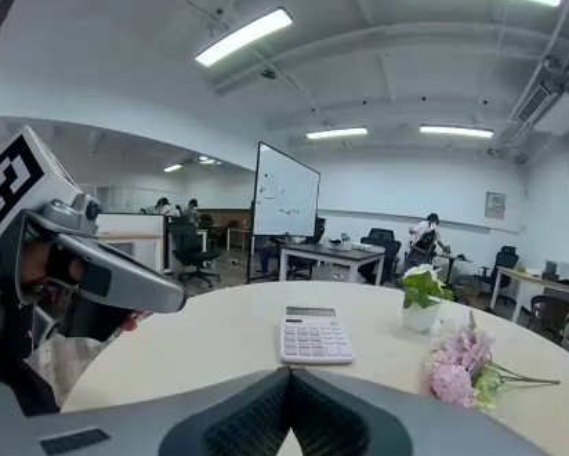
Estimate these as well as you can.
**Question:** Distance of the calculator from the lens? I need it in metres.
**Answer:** 0.32 meters

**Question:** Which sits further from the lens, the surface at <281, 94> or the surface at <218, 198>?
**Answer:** the surface at <218, 198>

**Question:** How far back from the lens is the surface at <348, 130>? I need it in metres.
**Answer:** 3.86 meters

